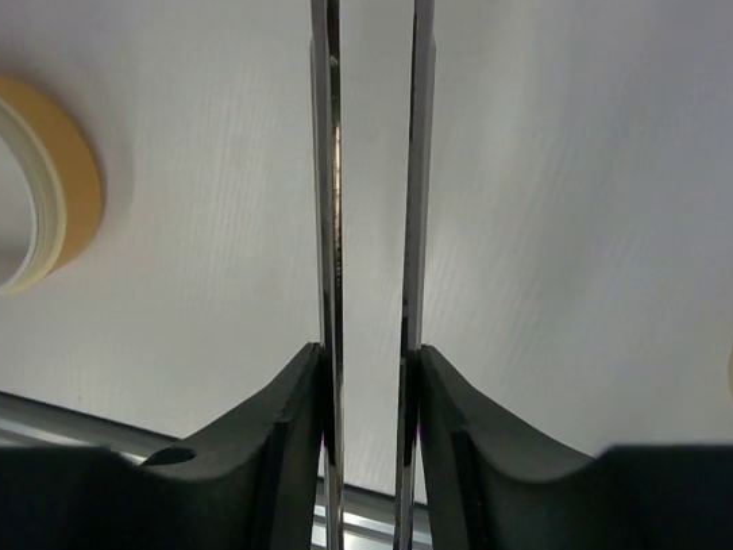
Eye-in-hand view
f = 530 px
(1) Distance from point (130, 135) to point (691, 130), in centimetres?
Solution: 29.3
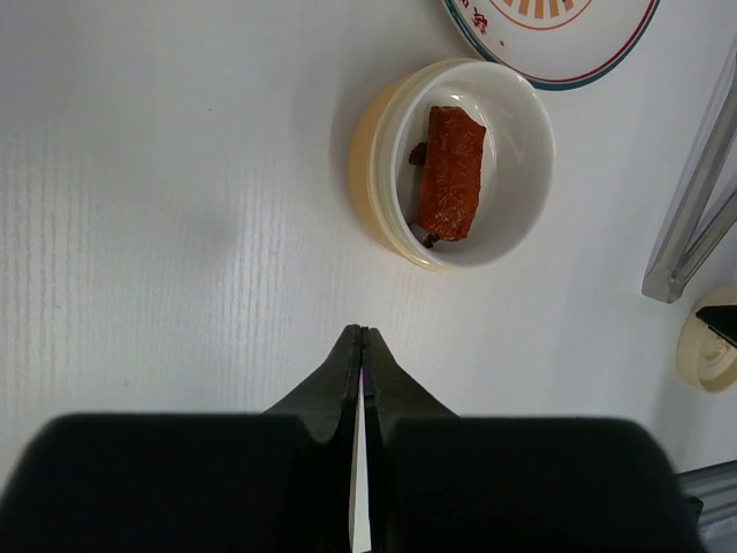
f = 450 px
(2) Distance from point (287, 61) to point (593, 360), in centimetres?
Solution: 35.1
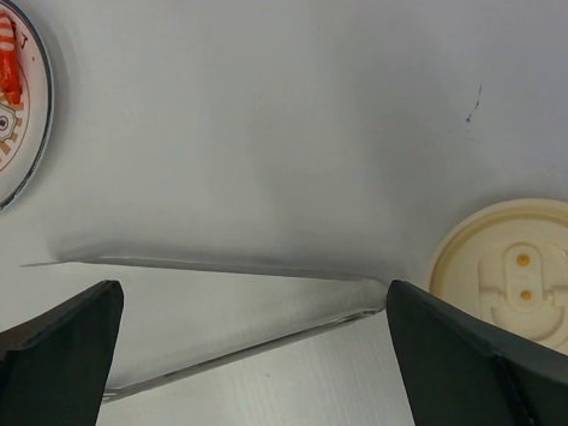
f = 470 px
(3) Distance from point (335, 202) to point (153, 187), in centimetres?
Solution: 13.8
